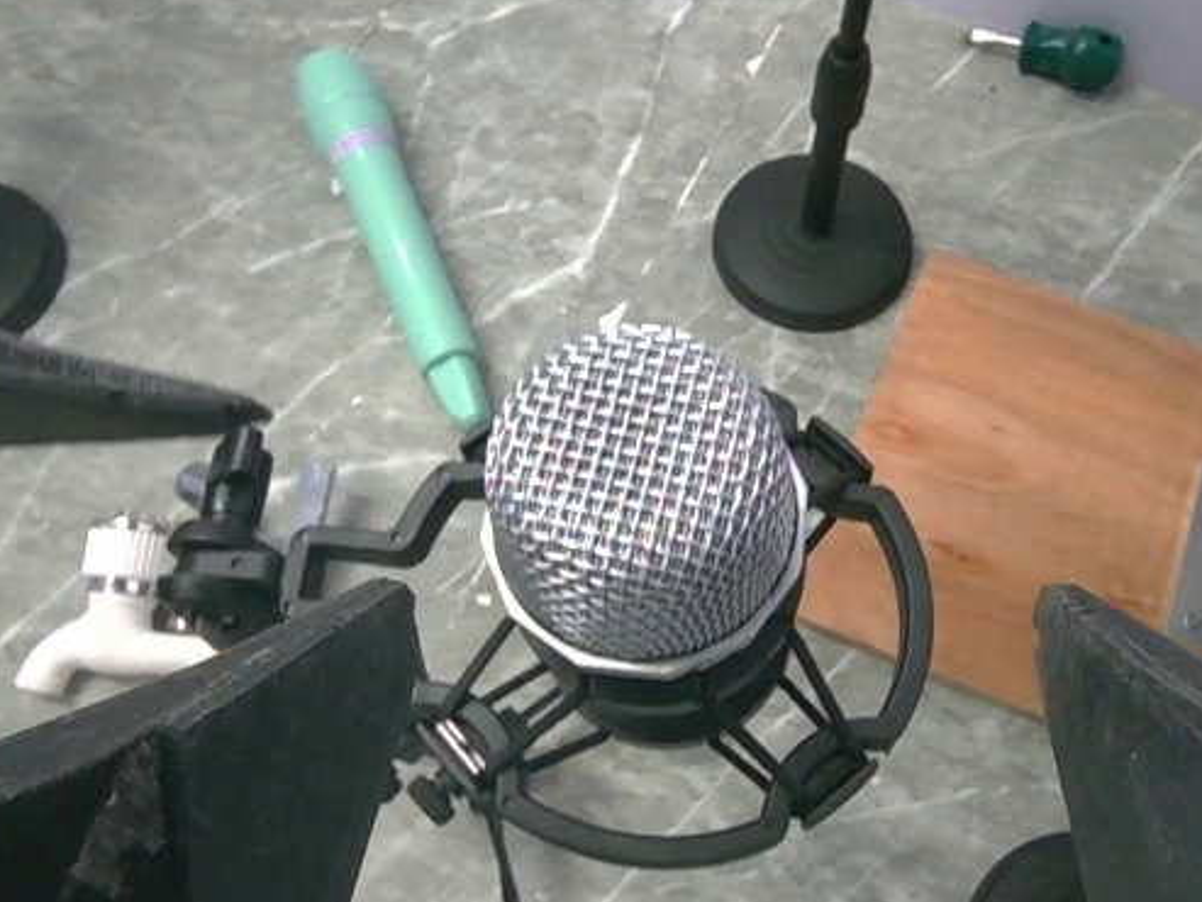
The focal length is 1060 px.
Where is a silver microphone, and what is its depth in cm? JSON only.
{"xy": [642, 483], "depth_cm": 14.2}
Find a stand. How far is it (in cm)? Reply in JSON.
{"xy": [813, 227], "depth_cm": 56.5}
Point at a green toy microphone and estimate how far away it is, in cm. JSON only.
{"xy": [347, 113], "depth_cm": 55.9}
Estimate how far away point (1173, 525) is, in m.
0.524
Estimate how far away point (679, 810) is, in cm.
47.4
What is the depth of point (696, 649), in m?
0.157
